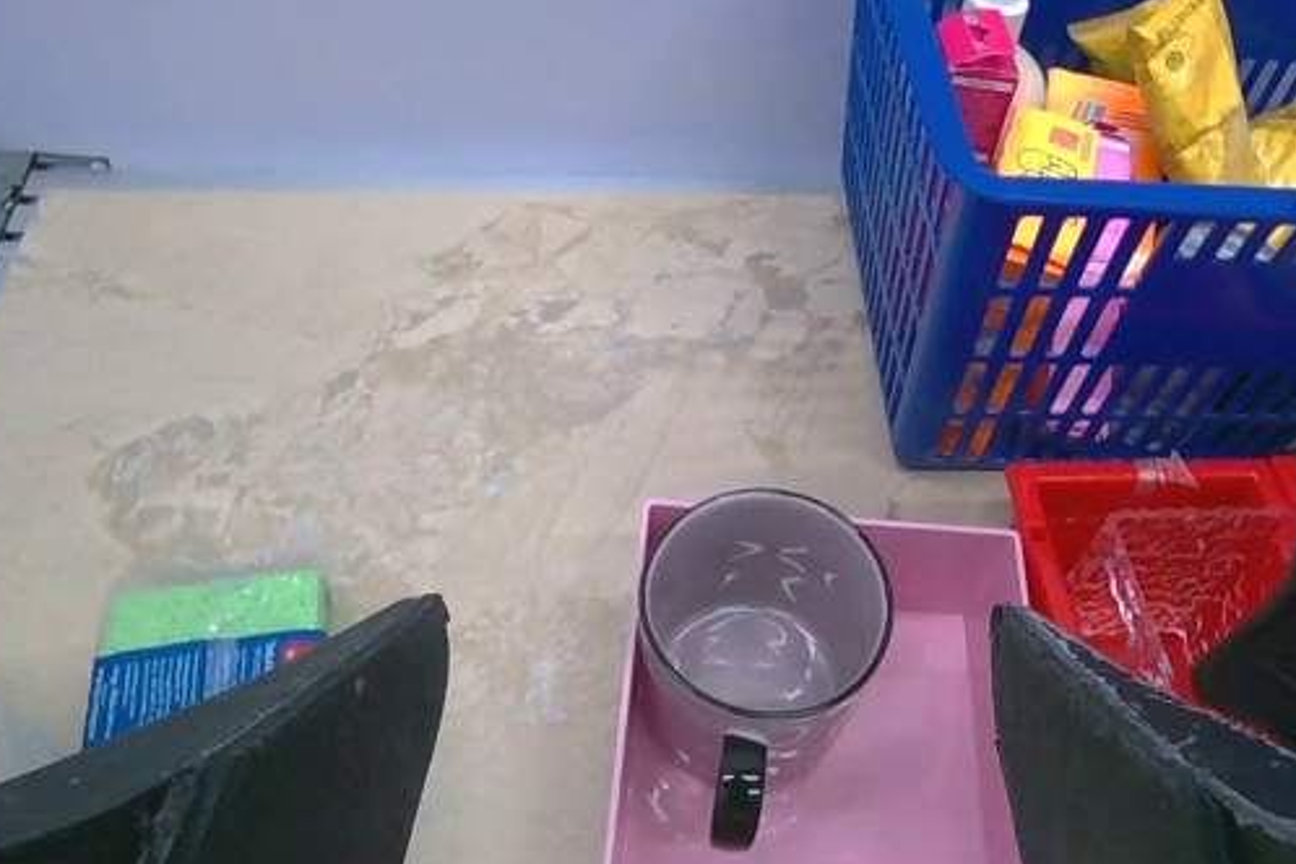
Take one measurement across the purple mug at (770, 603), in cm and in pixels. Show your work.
True size ≈ 10.7 cm
Opposite edges: (672, 751), (832, 511)
Size in the image = √((832 - 672)² + (751 - 511)²) = 288 px
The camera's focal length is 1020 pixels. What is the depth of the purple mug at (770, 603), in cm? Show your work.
Depth = focal length · true size / size in the image = 1020 · 10.7 / 288 = 37.9 cm
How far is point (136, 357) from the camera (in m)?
0.489
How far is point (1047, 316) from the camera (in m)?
0.399
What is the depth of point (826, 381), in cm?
53.4
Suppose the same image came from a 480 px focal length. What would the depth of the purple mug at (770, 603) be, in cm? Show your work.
Depth = focal length · true size / size in the image = 480 · 10.7 / 288 = 17.8 cm
